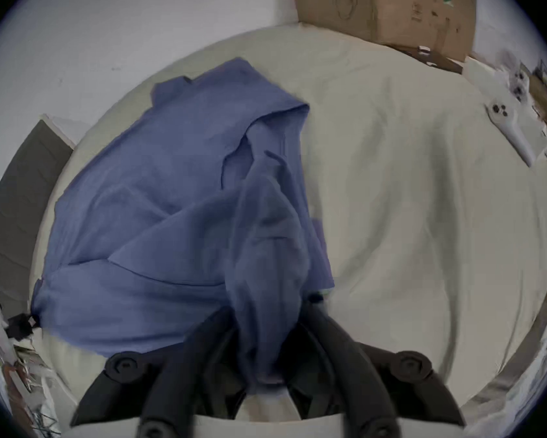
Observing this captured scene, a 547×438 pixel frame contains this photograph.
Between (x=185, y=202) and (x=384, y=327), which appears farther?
(x=185, y=202)

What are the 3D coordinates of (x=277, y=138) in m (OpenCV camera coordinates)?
(0.004, -0.070, 0.151)

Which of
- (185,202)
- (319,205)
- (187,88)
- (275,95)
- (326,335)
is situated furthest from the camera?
(187,88)

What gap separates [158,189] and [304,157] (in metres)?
0.144

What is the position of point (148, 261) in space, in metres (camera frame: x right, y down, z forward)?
(-0.105, 0.036, 0.129)

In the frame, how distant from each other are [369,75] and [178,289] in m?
0.322

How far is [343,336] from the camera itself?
0.062 m

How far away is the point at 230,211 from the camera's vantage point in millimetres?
133

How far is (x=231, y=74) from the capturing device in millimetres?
217

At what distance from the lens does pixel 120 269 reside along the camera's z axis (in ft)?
0.435

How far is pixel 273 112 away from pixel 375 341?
0.665 ft

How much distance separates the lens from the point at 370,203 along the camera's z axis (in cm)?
11.1

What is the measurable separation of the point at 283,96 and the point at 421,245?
0.193m

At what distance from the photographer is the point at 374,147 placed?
12.7 centimetres

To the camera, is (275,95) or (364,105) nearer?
(364,105)

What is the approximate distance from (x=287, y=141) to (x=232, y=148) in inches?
1.99

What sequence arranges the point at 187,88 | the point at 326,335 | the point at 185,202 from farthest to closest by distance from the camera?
the point at 187,88, the point at 185,202, the point at 326,335

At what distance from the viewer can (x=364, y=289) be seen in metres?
0.091

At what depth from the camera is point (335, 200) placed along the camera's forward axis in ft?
0.384

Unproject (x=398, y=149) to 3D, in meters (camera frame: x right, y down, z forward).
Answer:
(0.102, -0.055, 0.121)

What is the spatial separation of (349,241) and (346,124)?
0.106 meters

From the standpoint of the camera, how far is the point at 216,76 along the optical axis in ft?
0.730

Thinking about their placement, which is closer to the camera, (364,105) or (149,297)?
(149,297)
